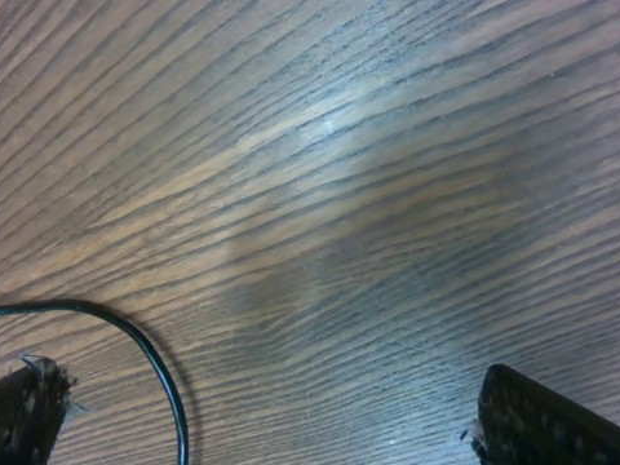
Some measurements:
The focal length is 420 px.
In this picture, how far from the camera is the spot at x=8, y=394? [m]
The camera is separated from the spot at x=8, y=394 by 0.072m.

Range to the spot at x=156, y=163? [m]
The z-distance from the camera to the spot at x=156, y=163 is 0.177m.

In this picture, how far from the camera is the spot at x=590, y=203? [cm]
The depth of the spot at x=590, y=203 is 15.0cm.

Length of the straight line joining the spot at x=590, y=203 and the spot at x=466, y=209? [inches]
The real-world distance between the spot at x=590, y=203 and the spot at x=466, y=209 is approximately 1.6in.

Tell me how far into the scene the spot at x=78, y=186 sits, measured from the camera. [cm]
The spot at x=78, y=186 lies at roughly 18.7cm from the camera.

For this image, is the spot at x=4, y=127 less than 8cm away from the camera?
No.

